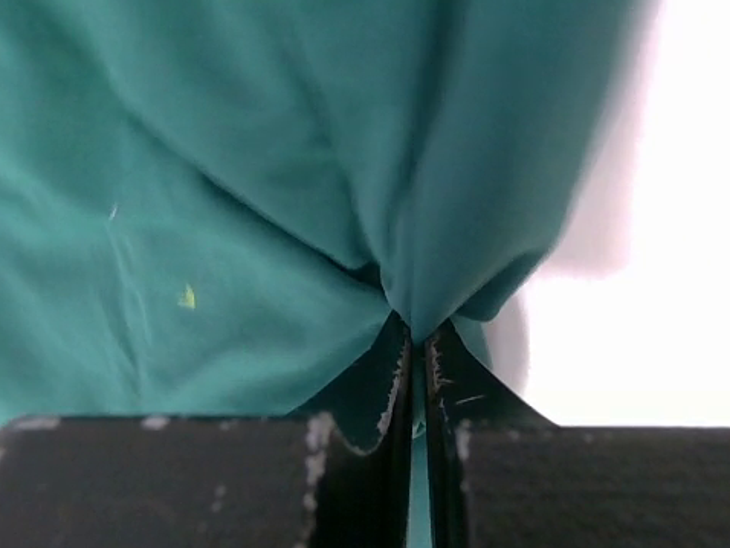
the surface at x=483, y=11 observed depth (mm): 127
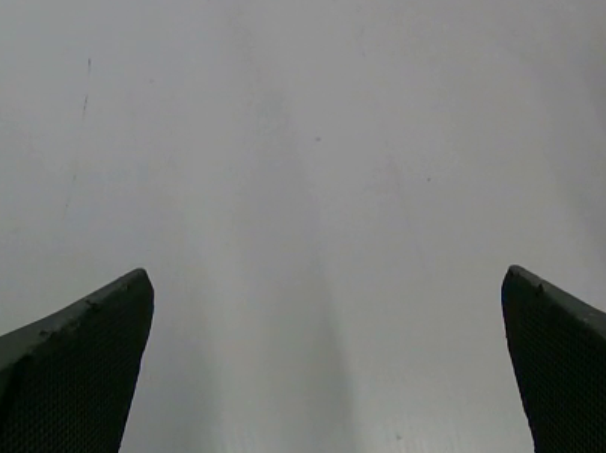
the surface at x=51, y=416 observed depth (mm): 99
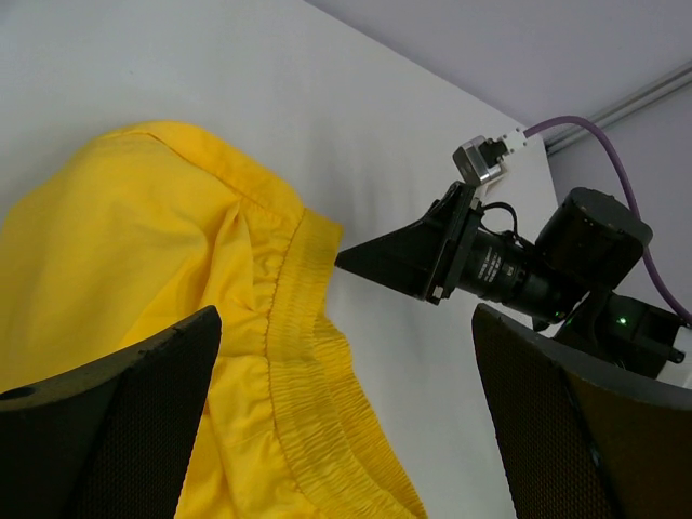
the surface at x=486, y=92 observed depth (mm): 766
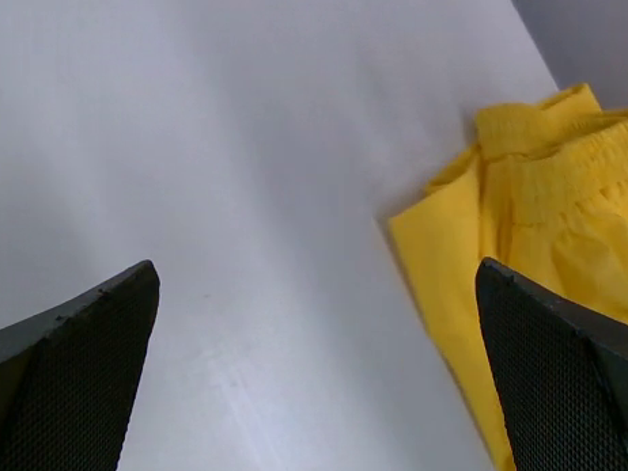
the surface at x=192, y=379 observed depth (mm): 298
